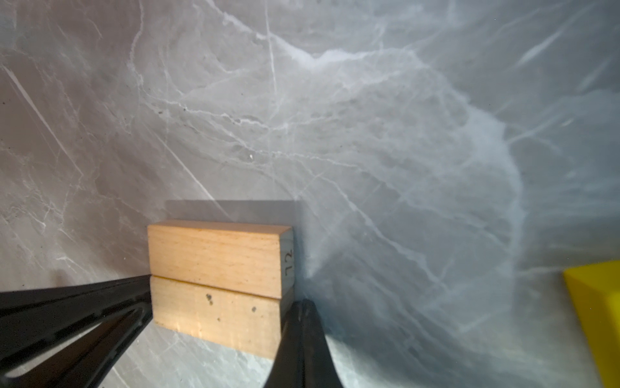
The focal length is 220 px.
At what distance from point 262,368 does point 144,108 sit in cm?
14.8

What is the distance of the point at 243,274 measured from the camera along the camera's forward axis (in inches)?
3.58

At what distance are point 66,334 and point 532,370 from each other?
168 mm

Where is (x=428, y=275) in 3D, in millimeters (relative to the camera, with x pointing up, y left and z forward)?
(-30, -46, 80)

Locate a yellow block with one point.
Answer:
(596,319)

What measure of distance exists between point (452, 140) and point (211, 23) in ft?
0.383

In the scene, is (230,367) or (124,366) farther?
(124,366)

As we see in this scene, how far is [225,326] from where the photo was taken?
0.096 meters

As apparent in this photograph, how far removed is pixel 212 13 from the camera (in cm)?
10.5

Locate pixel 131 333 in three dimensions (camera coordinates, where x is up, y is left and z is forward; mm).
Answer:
(-71, 89, 112)

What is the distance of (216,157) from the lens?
11.0 centimetres

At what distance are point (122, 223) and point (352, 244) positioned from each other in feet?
0.481

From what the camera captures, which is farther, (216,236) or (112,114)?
(112,114)

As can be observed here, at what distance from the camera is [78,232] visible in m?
0.159

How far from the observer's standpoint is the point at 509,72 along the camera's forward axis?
68 millimetres

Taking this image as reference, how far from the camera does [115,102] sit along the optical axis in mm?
135

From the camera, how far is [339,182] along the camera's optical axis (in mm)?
89
